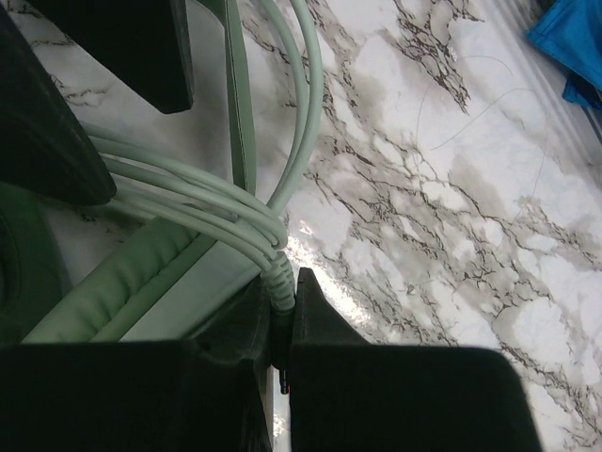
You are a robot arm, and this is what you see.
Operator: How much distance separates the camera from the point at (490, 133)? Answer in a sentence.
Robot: I'd say 241 millimetres.
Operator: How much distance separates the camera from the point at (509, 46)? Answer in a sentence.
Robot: I'd say 239 millimetres.
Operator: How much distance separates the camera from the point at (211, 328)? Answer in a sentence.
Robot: I'd say 88 millimetres.
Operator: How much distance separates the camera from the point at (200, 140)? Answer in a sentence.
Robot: I'd say 190 millimetres.
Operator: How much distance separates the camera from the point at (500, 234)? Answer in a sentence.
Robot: I'd say 251 millimetres.
